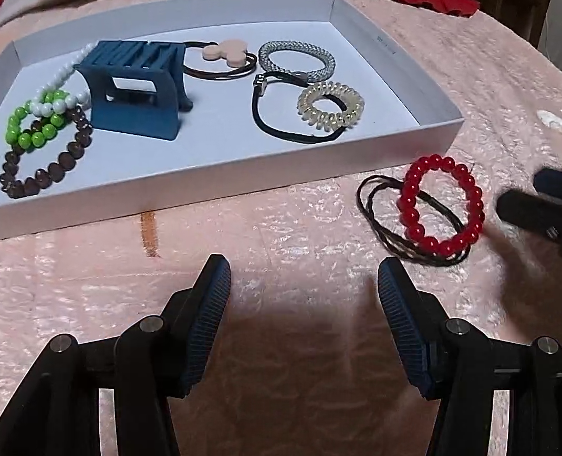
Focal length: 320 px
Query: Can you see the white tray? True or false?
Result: true
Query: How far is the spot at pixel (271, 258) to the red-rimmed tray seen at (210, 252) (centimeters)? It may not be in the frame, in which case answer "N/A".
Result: N/A
